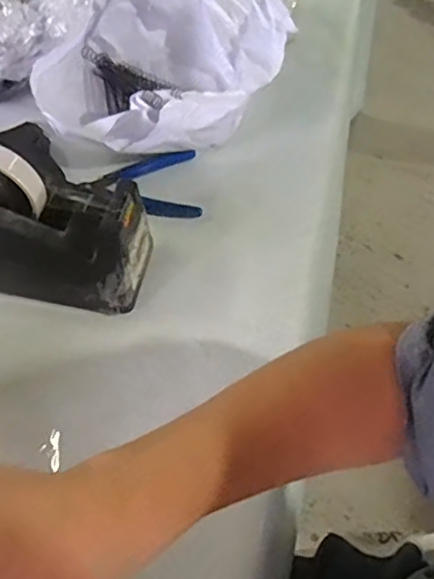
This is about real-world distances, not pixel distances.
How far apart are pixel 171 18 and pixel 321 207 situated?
0.28m

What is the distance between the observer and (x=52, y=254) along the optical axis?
441 mm

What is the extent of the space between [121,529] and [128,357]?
0.24 meters

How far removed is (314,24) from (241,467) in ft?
1.97

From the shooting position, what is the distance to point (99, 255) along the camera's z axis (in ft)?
1.43

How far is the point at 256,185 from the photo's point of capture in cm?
56.7

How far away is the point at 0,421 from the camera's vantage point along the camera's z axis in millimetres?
420

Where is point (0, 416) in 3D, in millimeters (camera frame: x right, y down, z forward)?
(-154, 90, 421)

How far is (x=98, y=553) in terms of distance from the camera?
21.1 cm

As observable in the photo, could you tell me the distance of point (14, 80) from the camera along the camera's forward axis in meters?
0.59

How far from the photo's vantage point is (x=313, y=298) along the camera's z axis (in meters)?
0.52

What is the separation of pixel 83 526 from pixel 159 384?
8.96 inches

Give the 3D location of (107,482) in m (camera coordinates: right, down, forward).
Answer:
(-0.042, 0.072, 0.229)

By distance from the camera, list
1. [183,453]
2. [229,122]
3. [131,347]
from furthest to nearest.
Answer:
[229,122] → [131,347] → [183,453]

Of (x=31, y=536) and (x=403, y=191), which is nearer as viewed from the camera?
(x=31, y=536)

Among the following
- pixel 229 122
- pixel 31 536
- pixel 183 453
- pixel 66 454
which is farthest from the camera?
pixel 229 122

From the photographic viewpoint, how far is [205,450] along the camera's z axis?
0.815 ft

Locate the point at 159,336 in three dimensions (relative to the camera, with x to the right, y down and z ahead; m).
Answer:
(-0.045, 0.036, 0.467)

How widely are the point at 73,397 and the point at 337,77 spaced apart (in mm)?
468

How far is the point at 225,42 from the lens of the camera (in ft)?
2.09

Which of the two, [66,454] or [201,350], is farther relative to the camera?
[201,350]

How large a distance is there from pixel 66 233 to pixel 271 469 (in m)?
0.24

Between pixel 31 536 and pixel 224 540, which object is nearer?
pixel 31 536
